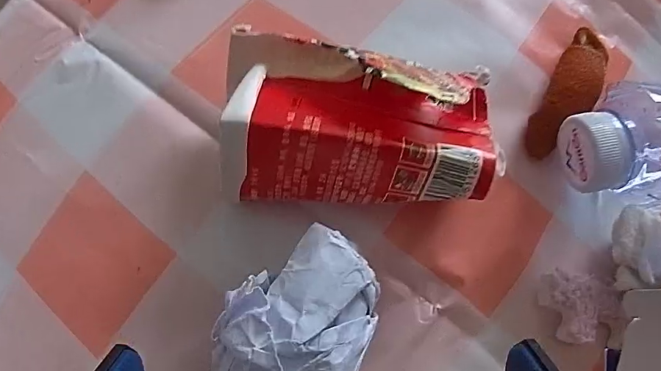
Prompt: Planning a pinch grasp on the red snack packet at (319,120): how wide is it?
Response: 52 mm.

